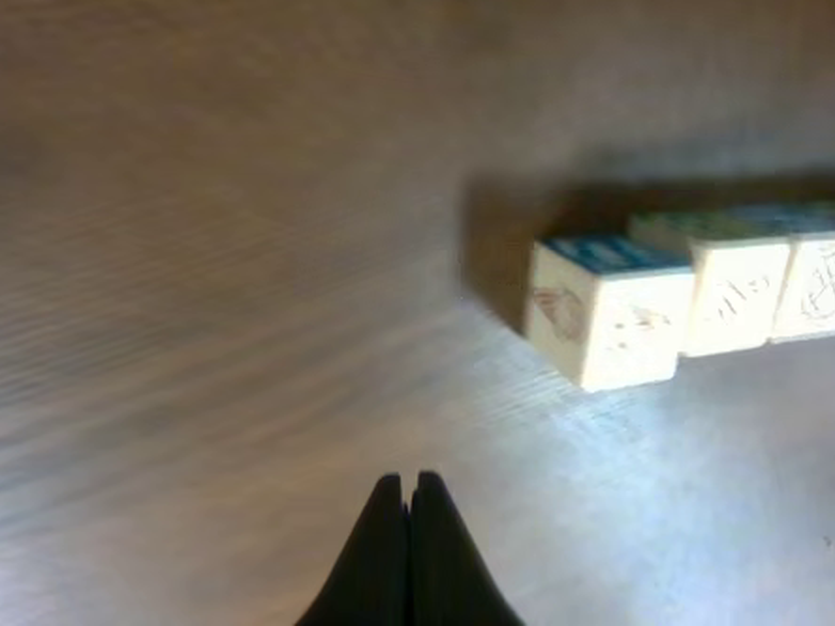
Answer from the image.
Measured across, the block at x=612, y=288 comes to 1.6 in.
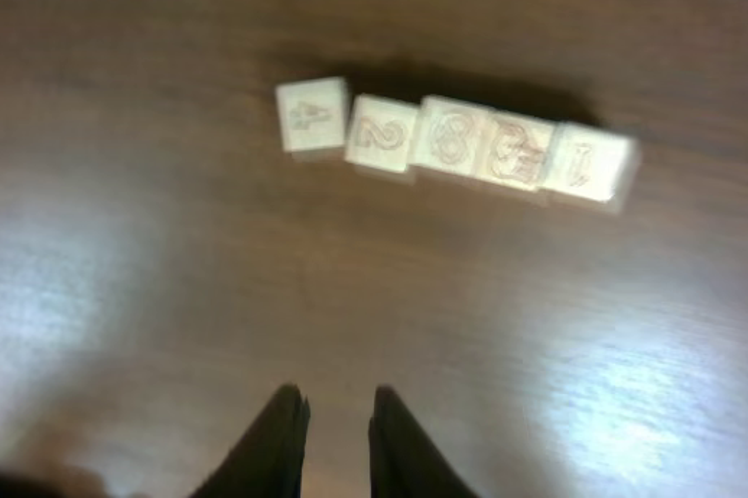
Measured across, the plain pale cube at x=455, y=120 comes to 1.1 in.
